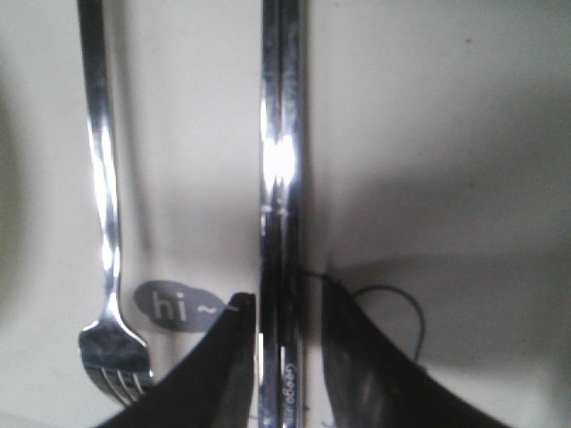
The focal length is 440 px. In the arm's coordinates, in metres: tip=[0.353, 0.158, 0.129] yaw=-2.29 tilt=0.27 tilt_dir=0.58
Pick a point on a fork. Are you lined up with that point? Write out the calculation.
Fork: at (116, 358)
Where the gripper would land: (302, 305)
Error right in the image: about -0.057 m
Error up in the image: about -0.019 m
Image right, in the arm's axes = (cos(yaw), sin(yaw)) = (cos(-2.29), sin(-2.29)) = (-0.659, -0.752)
Image up, in the arm's axes = (-sin(yaw), cos(yaw)) = (0.752, -0.659)
Move = error right * image right + error up * image up = -0.057 * (-0.659, -0.752) + (-0.019) * (0.752, -0.659) = (0.023, 0.055) m
Target = tip + move = (0.353, 0.158) + (0.023, 0.055) = (0.376, 0.213) m
Length of the move = sqrt(0.023^2 + 0.055^2) = 0.060 m
Lined up (within 0.02 m)? 0.060 >= 0.02, so no
